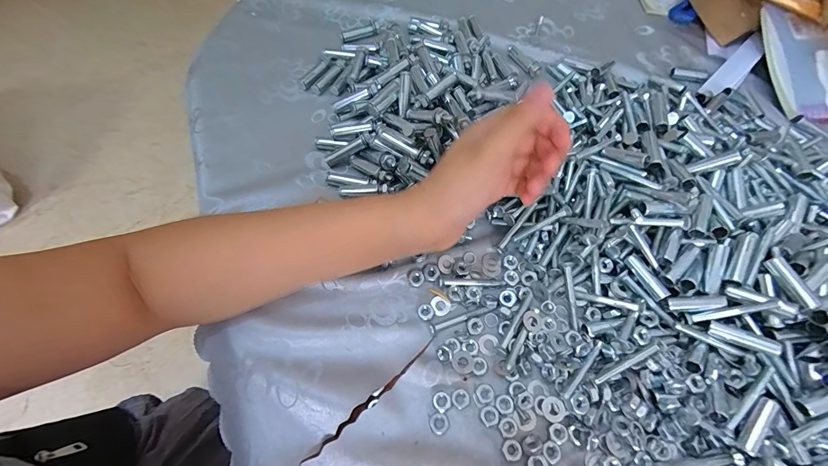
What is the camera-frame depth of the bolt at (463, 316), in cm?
29.0
